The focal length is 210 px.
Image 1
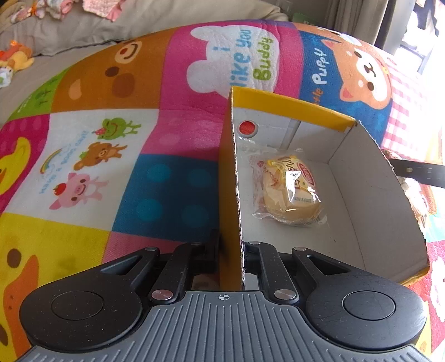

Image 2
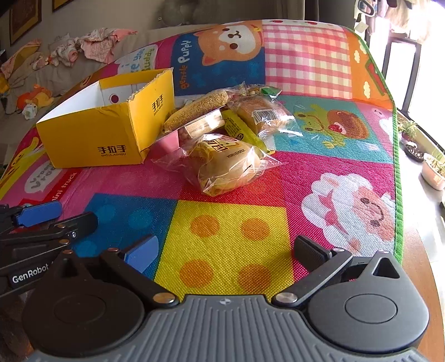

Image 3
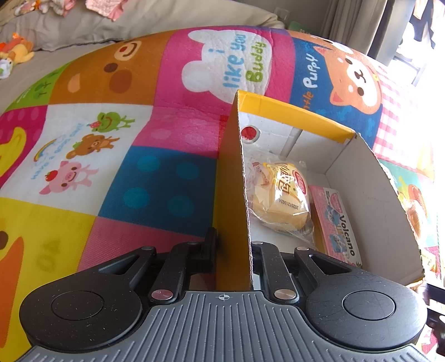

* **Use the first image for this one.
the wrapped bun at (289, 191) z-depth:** 6.7 inches.
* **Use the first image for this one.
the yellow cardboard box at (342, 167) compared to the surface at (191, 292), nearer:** The surface at (191, 292).
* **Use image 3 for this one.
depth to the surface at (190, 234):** 6.4 inches.
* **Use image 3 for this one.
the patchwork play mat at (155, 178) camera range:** 7.6 inches.
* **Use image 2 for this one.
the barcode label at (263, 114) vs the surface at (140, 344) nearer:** The surface at (140, 344).
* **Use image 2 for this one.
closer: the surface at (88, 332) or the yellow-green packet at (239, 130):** The surface at (88, 332).
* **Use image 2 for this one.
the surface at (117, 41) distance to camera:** 33.3 inches.
